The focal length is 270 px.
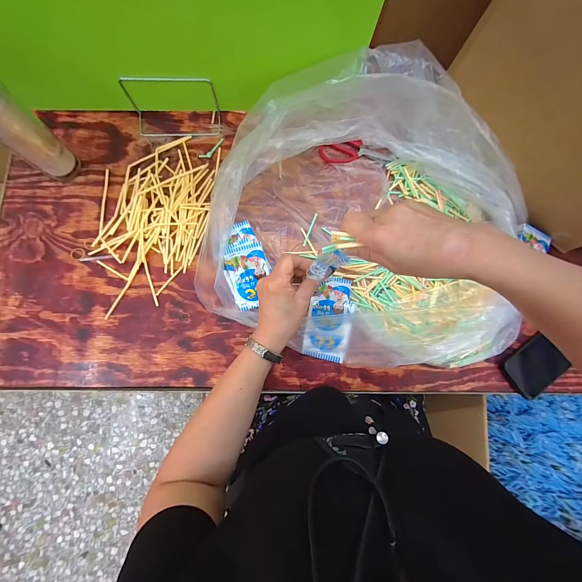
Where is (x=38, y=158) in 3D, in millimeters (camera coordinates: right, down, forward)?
(-396, -208, 445)

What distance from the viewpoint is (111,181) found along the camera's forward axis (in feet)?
1.64

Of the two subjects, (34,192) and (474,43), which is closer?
(474,43)

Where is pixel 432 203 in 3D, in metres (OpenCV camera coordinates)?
(0.279, -0.170, 0.532)

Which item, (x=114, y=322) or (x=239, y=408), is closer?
(x=239, y=408)

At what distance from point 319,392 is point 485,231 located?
30.2 centimetres

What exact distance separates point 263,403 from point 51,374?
346 mm

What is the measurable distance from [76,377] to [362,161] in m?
0.63

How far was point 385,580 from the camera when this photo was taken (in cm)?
16.0

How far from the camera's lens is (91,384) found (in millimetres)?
453

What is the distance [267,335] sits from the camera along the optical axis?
1.100ft

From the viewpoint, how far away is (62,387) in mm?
444

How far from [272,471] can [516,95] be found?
0.61 meters

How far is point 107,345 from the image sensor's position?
0.46 meters

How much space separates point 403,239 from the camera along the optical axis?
238 mm

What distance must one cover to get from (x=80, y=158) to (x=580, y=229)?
2.873ft

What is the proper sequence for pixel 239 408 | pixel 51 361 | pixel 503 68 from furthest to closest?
pixel 51 361, pixel 503 68, pixel 239 408

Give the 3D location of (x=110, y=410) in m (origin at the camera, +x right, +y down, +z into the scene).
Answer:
(-0.658, 0.440, 1.016)

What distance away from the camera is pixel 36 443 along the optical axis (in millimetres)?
992

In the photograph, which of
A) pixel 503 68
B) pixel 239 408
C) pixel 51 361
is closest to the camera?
pixel 239 408

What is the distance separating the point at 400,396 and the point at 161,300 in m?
0.46

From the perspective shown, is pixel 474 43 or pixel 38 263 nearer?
pixel 474 43

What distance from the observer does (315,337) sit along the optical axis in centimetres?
46.0
